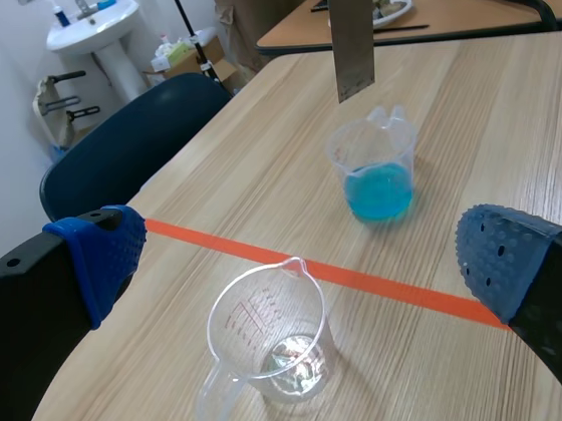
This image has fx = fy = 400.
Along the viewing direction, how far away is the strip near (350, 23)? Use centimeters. 31.5
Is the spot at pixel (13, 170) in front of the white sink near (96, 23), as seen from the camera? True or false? True.
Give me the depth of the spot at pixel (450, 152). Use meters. 0.495
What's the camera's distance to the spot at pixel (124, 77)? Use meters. 2.402
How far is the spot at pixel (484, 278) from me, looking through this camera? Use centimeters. 10.0
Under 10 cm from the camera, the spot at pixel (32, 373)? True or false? True.
